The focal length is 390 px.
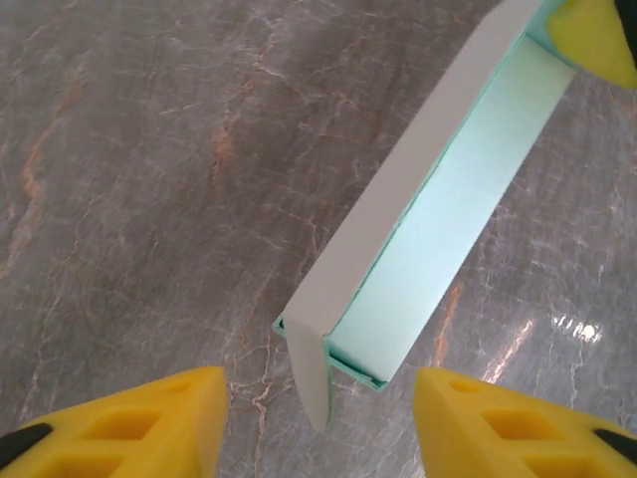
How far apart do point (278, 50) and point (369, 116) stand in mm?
77

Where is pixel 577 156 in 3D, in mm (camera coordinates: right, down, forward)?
(181, -57, 265)

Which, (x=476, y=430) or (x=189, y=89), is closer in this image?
(x=476, y=430)

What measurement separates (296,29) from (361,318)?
0.730 feet

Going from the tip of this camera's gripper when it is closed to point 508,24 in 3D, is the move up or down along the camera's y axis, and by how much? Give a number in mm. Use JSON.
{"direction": "up", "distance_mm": 112}

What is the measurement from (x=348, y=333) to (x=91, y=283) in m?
0.166

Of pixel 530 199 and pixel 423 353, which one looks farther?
pixel 530 199

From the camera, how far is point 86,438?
6.1 cm

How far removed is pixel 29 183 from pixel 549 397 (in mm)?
331

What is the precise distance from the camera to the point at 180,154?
9.47 inches

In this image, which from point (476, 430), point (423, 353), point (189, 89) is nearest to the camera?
point (476, 430)

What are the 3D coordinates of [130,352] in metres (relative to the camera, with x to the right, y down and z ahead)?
(-0.100, 0.061, 0.213)

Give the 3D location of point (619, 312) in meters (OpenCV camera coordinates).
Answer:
(0.192, 0.045, 0.243)

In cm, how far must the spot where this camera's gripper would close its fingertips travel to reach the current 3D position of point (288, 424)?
13.7

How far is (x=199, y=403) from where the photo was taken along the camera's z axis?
75mm

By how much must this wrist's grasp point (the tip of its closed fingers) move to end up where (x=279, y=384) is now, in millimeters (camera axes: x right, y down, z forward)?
(-20, 45, 123)

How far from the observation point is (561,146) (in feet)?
0.872

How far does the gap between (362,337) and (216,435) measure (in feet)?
0.179

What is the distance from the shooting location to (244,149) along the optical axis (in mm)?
245

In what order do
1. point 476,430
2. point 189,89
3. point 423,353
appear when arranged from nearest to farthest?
point 476,430, point 423,353, point 189,89

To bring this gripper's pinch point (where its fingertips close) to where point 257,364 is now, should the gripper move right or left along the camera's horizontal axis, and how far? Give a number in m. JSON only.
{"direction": "left", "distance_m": 0.033}

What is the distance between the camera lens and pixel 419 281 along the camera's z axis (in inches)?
5.23

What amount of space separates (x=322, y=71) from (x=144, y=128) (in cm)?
12.1

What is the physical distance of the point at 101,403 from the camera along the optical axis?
2.82 inches

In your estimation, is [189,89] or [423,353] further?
[189,89]

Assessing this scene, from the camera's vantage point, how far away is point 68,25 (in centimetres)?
25.3

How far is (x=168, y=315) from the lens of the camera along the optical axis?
219 millimetres
